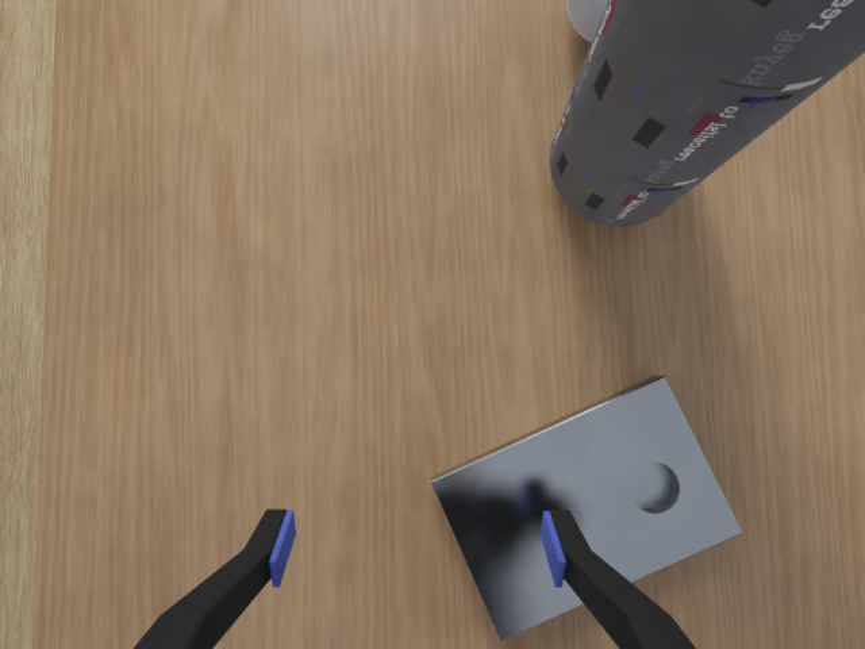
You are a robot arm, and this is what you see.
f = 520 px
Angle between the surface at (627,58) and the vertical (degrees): 0
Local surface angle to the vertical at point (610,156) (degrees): 0
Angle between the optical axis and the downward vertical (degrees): 6
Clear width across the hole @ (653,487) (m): 0.018
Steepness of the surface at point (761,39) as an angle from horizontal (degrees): 90
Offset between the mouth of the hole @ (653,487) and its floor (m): 0.007
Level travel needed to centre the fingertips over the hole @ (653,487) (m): 0.082
